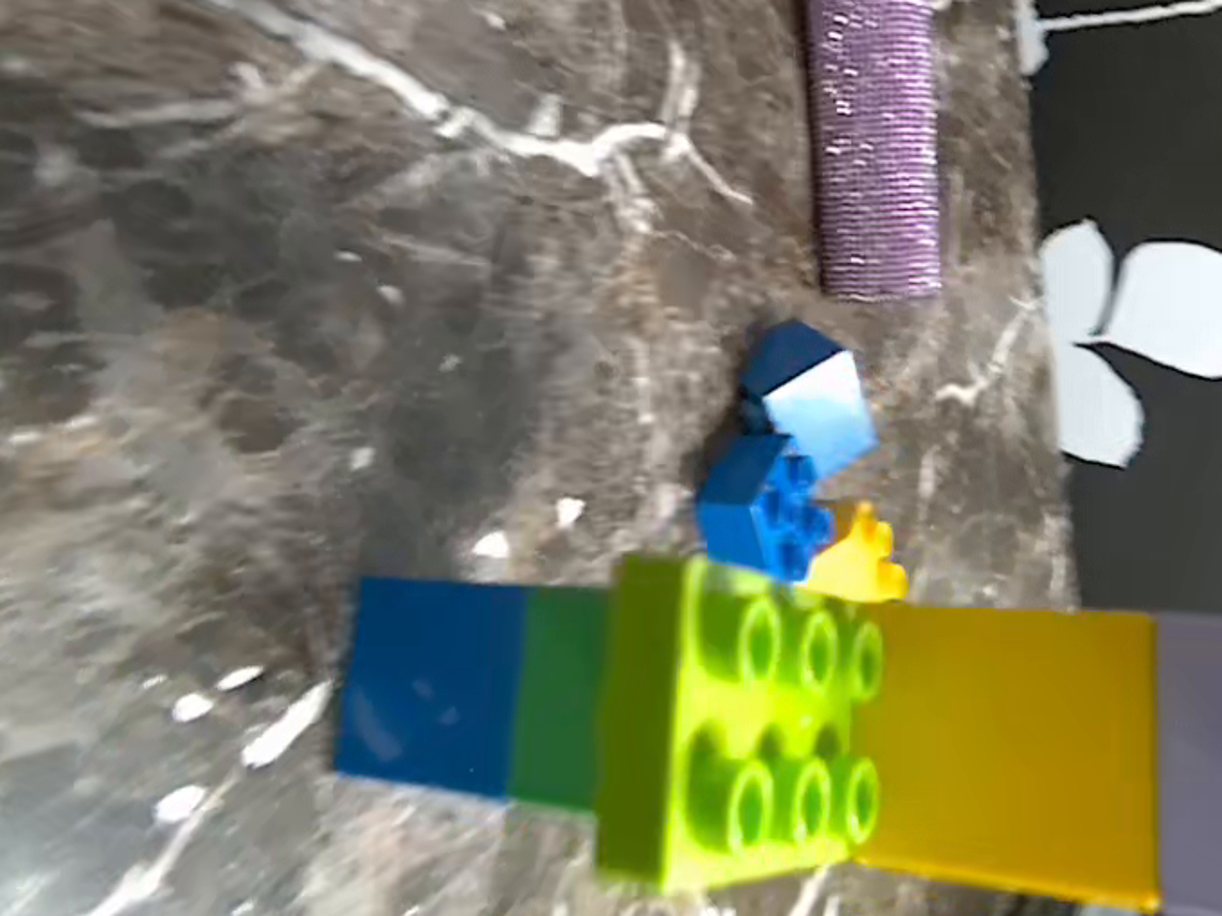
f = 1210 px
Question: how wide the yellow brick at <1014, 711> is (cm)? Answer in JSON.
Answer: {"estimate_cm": 3.5}

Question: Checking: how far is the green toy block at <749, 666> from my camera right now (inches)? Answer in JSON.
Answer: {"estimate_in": 5.3}

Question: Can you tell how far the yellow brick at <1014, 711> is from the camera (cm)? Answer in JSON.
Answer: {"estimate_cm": 15.2}

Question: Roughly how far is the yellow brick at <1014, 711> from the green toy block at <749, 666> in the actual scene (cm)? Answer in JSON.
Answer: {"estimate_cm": 4.0}

